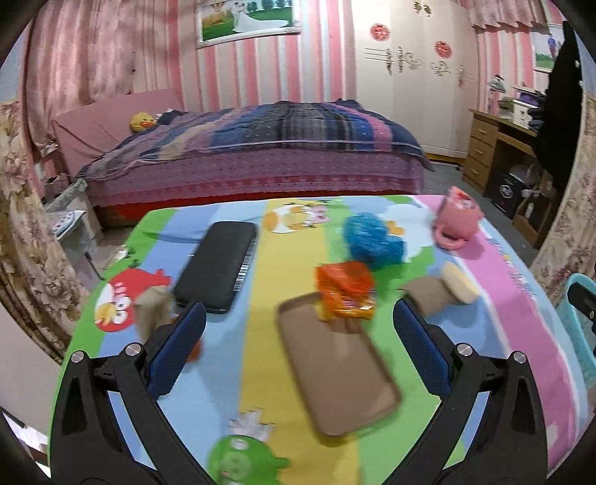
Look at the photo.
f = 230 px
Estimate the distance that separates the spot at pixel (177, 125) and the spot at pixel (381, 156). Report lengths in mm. 1779 millimeters
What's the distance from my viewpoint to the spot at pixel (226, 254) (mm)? 292 millimeters
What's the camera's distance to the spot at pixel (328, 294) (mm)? 236 millimeters
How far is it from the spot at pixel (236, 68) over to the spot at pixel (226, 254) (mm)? 2964 millimeters
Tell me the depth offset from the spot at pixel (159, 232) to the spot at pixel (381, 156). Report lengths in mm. 600 millimeters
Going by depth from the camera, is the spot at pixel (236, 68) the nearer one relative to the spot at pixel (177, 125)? nope
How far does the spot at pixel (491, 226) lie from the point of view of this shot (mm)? 339 millimeters
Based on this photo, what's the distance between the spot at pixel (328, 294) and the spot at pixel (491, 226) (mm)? 377 millimeters
